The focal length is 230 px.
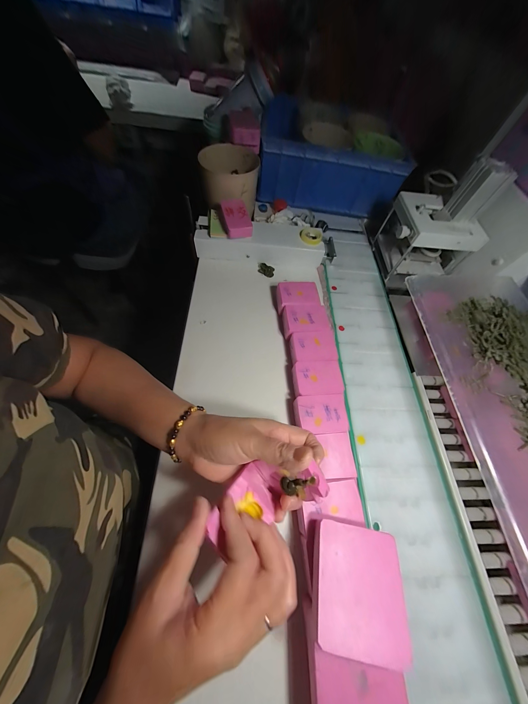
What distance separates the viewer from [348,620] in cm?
19.3

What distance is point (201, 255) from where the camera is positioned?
46.8cm

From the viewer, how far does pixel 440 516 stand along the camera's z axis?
287 mm

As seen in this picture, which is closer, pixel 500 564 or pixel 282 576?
pixel 282 576

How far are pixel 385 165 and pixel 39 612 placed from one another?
778 millimetres

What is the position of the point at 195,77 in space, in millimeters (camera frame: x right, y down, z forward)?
(-266, -1059, 877)

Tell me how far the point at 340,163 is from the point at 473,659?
761 millimetres

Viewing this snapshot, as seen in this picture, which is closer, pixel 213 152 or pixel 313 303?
pixel 313 303

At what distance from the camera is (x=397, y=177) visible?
497 mm

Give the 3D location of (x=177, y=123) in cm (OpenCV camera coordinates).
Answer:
(-30.0, -79.1, 78.8)

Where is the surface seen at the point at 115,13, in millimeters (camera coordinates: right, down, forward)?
(-593, -1351, 906)

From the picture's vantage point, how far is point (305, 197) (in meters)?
0.553

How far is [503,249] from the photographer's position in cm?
38.7

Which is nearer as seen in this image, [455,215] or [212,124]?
[455,215]

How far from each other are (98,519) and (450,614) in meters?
0.378

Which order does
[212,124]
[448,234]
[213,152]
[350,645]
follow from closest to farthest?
[350,645]
[448,234]
[213,152]
[212,124]

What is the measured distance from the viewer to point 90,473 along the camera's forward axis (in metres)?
0.197

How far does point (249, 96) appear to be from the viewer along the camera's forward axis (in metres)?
0.495

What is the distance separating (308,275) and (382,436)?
1.105 ft

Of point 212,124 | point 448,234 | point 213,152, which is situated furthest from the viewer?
point 212,124

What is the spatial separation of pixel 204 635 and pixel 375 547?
17.4 cm

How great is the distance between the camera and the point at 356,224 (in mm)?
595

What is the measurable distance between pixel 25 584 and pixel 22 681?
4.8cm
